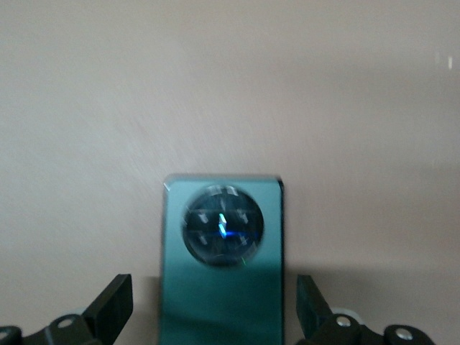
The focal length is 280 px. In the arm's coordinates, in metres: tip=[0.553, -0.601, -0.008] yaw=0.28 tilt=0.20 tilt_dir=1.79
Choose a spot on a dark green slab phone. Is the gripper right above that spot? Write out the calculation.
Dark green slab phone: pixel (223, 277)
Going straight down, the gripper lands at: (214, 280)
Error right in the image ≈ 0.005 m
Error up in the image ≈ 0.004 m
Image right, in the arm's axes = (cos(yaw), sin(yaw)) = (cos(0.28), sin(0.28)) = (0.961, 0.276)
Image up, in the arm's axes = (-sin(yaw), cos(yaw)) = (-0.276, 0.961)
Move = error right · image right + error up · image up = 0.005 · (0.961, 0.276) + 0.004 · (-0.276, 0.961) = (0.004, 0.005) m
New position = tip + move = (0.553, -0.601) + (0.004, 0.005) = (0.557, -0.596) m
Length of the move = √(0.004² + 0.005²) = 0.006 m
Lined up (within 0.02 m)? 0.006 < 0.02, so yes
